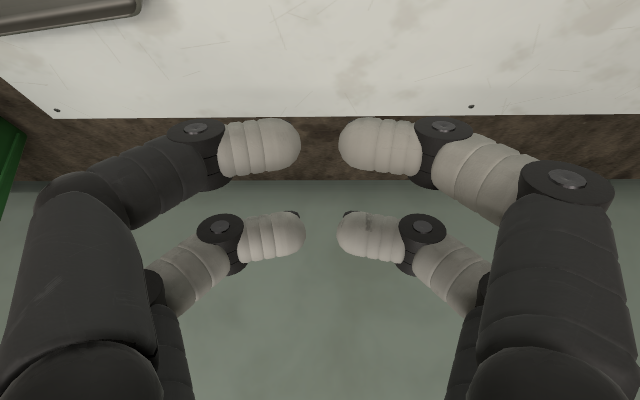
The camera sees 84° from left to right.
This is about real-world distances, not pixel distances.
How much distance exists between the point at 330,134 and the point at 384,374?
0.303 m

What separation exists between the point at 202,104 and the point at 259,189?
20.1 cm

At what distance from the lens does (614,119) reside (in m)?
0.380

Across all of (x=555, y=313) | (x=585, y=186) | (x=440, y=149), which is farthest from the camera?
(x=440, y=149)

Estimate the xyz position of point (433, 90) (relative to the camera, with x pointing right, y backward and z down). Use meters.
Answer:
(0.108, -0.338, -0.105)

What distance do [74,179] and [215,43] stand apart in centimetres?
24.5

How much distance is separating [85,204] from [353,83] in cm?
29.3

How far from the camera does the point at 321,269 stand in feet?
1.616

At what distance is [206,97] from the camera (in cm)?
35.0

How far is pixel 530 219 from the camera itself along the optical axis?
2.61 inches

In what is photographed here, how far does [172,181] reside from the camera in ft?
0.291

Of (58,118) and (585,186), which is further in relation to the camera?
(58,118)

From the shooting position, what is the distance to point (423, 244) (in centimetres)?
11.5

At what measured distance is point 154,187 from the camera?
3.37 inches

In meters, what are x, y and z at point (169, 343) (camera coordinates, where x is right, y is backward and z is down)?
(-0.038, -0.089, 0.036)

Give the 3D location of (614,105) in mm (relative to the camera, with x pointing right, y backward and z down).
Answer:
(297, -356, -95)

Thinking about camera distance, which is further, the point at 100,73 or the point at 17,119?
the point at 17,119

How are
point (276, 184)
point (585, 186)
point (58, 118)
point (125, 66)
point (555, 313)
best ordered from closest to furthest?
point (555, 313) < point (585, 186) < point (125, 66) < point (58, 118) < point (276, 184)

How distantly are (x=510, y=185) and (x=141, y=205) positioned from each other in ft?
0.279

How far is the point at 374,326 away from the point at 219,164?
0.415m

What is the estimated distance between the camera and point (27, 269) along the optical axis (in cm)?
5.7

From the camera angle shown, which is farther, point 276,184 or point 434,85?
point 276,184

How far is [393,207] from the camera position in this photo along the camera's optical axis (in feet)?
1.722
